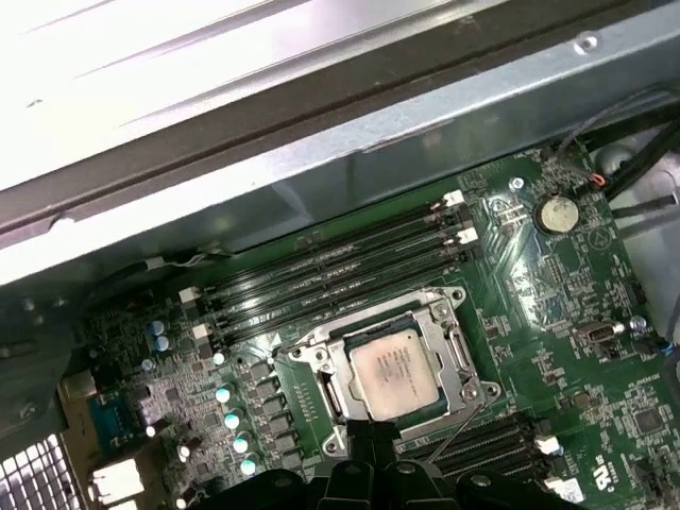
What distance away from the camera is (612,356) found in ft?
0.730

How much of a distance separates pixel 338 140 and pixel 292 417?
186 mm

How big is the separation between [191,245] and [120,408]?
0.110 m

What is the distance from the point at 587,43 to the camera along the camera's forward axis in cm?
8.5

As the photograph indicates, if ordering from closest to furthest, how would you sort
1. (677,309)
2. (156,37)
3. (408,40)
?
(408,40)
(677,309)
(156,37)

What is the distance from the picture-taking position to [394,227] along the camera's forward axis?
0.232 m

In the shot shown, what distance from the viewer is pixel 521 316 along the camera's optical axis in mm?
231

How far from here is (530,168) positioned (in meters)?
0.232

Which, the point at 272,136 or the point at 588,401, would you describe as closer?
the point at 272,136

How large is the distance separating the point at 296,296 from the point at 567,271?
150 mm

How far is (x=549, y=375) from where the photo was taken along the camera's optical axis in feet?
0.750

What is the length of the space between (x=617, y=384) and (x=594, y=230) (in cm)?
8.5

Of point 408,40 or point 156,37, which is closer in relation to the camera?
point 408,40

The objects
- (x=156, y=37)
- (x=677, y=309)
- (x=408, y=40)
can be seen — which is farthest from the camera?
(x=156, y=37)

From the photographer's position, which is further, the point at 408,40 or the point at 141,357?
the point at 141,357

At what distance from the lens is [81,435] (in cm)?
21.3

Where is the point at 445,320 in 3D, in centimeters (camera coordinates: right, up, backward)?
(5.8, -3.2, -22.7)

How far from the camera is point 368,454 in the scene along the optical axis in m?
0.127

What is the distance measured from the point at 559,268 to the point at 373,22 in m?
0.178

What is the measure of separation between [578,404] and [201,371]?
8.20 inches

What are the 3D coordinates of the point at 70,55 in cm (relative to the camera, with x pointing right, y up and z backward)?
(-16.6, 12.7, -25.8)

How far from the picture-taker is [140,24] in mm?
255

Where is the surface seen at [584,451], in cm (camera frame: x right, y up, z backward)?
(13.5, -10.4, -22.8)
